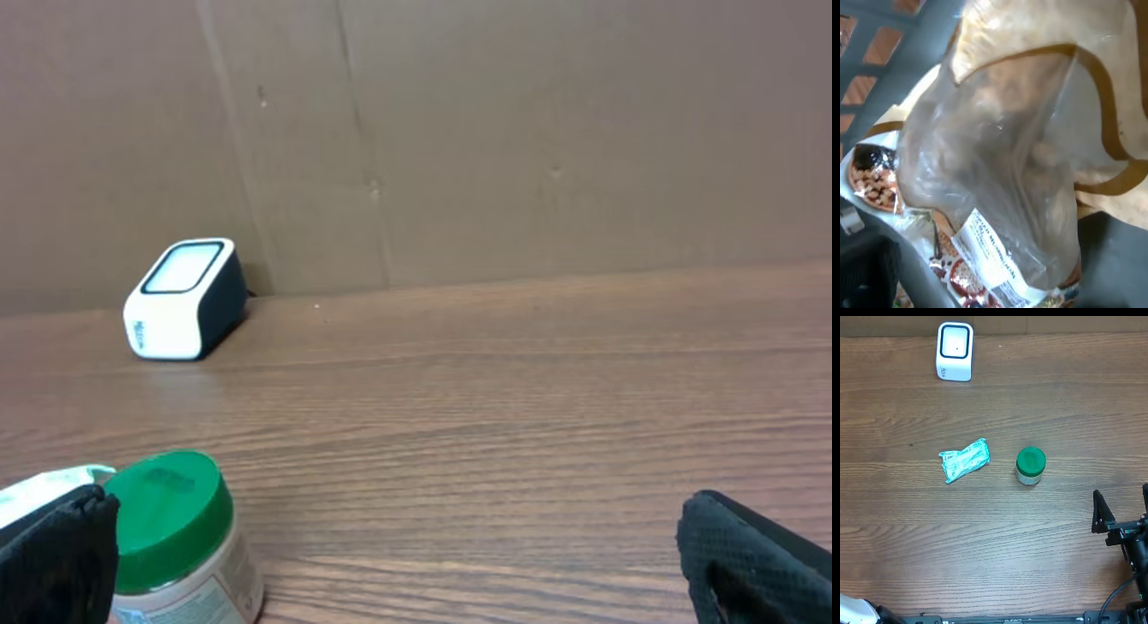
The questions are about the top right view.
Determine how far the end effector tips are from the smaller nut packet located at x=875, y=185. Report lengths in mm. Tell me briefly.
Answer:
roughly 103 mm
